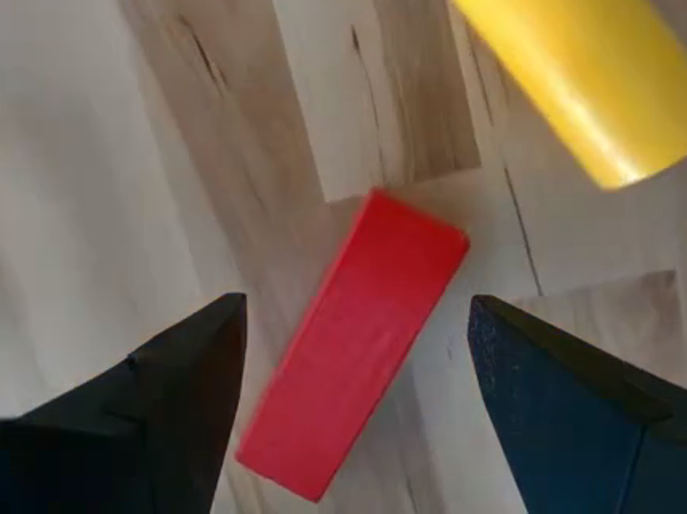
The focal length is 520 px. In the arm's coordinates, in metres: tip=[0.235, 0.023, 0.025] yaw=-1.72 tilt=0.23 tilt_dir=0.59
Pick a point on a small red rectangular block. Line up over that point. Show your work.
Small red rectangular block: at (397, 263)
Going straight down, the gripper lands at: (376, 280)
Error right in the image ≈ 0.006 m
Error up in the image ≈ 0.005 m
Image right, in the arm's axes = (cos(yaw), sin(yaw)) = (cos(-1.72), sin(-1.72)) = (-0.149, -0.989)
Image up, in the arm's axes = (-sin(yaw), cos(yaw)) = (0.989, -0.149)
Move = error right × image right + error up × image up = 0.006 × (-0.149, -0.989) + 0.005 × (0.989, -0.149) = (0.004, -0.007) m
Goal = tip + move = (0.235, 0.023) + (0.004, -0.007) = (0.239, 0.016) m
Length of the move = √(0.004² + (-0.007)²) = 0.008 m
Already lined up (within 0.02 m)? 0.008 < 0.02, so yes
